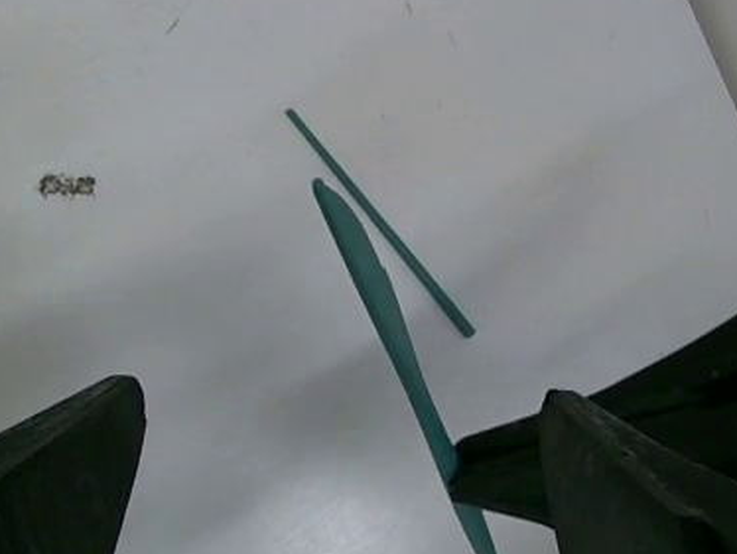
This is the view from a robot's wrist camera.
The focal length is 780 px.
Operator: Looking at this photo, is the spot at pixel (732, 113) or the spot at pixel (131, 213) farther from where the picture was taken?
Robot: The spot at pixel (732, 113), I'd say.
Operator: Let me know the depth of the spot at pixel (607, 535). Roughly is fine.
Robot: Somewhere near 11 cm.
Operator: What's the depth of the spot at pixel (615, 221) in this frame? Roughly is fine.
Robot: 61 cm from the camera.
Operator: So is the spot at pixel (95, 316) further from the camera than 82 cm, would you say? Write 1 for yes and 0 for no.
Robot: 0
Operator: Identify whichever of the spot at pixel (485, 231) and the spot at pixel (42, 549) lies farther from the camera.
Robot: I think the spot at pixel (485, 231).
